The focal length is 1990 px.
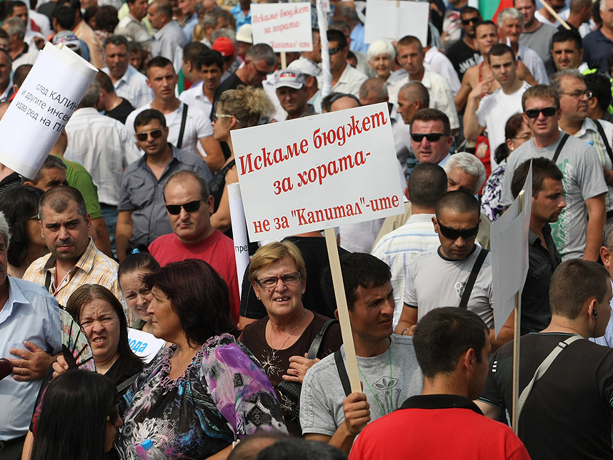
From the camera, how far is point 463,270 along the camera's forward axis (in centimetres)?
1121

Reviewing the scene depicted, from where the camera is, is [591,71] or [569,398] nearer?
[569,398]

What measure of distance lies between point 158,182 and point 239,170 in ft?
22.5

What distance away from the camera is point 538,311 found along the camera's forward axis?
441 inches

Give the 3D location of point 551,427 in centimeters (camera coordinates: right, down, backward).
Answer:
(103, 83, -844)

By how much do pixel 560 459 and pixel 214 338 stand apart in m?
1.56

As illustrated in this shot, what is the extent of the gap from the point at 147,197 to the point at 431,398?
28.8ft

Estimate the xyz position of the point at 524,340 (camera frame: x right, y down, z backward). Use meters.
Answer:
(0.97, 0.49, -8.90)

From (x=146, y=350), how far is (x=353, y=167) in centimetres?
241

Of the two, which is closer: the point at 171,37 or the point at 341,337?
the point at 341,337

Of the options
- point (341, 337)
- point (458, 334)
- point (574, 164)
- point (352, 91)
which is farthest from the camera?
point (352, 91)

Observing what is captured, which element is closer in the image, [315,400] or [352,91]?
[315,400]

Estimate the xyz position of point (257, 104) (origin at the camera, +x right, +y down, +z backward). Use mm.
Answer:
(-382, -977, -15544)

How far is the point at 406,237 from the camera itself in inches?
487

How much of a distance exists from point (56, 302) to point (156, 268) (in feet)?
5.67

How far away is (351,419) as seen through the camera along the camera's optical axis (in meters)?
7.95

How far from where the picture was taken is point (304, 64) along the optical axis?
19955 millimetres

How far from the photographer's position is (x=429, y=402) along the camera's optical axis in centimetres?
713

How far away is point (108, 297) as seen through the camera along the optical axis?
33.9 feet

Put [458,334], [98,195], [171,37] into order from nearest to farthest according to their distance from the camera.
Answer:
[458,334] < [98,195] < [171,37]

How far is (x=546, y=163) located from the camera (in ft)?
41.3

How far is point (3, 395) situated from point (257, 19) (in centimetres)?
1304

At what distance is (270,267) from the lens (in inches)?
390
